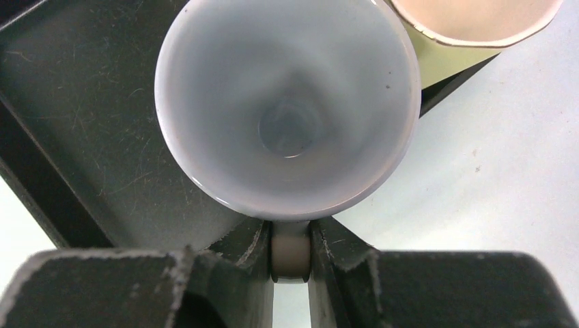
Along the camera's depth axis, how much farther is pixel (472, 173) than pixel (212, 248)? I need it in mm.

Estimated 140 mm.

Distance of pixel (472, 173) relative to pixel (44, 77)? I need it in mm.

Best guess: 317 mm.

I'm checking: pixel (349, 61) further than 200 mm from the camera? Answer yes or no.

No

